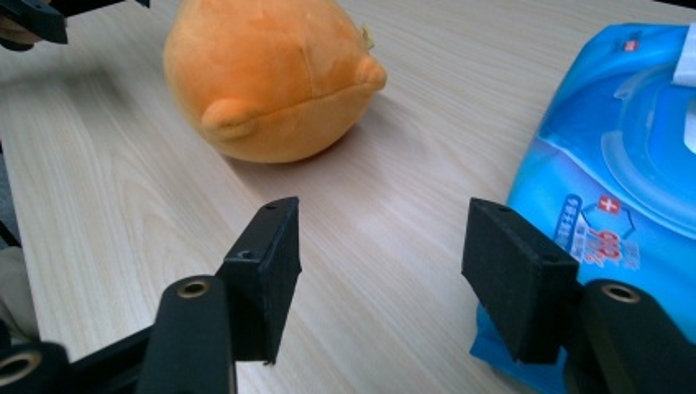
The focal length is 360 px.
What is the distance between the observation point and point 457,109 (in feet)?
0.920

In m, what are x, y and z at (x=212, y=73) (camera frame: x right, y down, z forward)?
(-0.070, -0.065, 0.185)

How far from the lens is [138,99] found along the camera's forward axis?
328mm

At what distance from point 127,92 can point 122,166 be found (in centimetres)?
11.4

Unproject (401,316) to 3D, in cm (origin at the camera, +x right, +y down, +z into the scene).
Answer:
(2.6, 5.7, 17.2)

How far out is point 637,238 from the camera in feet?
0.404

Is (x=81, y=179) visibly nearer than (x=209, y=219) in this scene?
No

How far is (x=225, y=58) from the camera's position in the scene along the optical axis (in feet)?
0.606

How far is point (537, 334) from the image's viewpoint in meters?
0.072

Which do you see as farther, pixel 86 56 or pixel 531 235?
pixel 86 56

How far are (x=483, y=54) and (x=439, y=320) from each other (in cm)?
26.8

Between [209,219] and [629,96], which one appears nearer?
[629,96]

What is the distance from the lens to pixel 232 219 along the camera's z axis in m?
0.222

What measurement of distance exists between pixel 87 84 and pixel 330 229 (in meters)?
0.319

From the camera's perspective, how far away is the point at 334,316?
6.87 inches

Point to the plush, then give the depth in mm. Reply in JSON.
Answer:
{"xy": [266, 77], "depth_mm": 187}

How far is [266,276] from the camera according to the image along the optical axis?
0.069m

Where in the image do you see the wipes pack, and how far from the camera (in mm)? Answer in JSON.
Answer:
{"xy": [624, 148], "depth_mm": 147}

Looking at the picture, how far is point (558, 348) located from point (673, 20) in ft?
1.460
